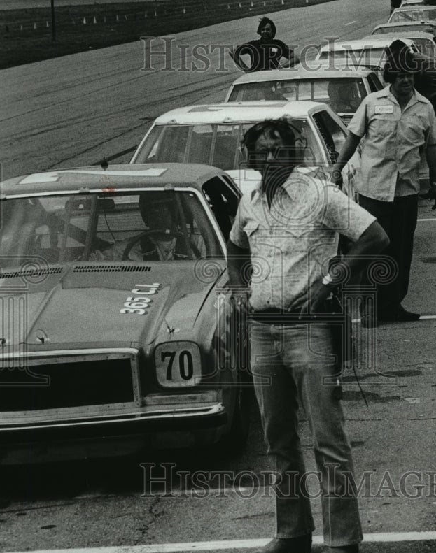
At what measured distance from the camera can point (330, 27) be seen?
42.6m

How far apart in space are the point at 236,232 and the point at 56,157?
1434 centimetres

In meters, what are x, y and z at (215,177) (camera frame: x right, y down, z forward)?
(-0.02, -0.63, 7.18)

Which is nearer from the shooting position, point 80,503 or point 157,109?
point 80,503

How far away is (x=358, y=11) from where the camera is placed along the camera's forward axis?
47.7 metres

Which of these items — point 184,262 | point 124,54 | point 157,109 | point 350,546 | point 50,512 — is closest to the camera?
point 350,546

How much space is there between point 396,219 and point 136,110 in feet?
58.0

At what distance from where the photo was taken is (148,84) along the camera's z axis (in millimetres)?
30122

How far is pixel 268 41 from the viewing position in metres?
14.2

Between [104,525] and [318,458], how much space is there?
1139 millimetres

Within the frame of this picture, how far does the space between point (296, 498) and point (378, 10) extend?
147 feet

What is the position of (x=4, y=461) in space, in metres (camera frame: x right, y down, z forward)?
(-0.99, 0.86, 5.25)

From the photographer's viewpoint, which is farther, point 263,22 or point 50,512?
point 263,22

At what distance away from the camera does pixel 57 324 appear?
5510mm

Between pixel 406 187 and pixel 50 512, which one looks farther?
pixel 406 187

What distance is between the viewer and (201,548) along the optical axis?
4.66 m

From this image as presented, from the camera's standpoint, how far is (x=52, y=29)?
1208 inches

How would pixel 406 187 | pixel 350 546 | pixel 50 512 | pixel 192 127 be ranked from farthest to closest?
pixel 192 127, pixel 406 187, pixel 50 512, pixel 350 546

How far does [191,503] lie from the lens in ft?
17.1

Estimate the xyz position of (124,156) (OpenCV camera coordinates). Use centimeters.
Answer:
(-150, -192, 1810)

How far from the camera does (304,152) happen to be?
446 cm

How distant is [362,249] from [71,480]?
2.07 metres

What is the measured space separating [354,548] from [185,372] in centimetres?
134
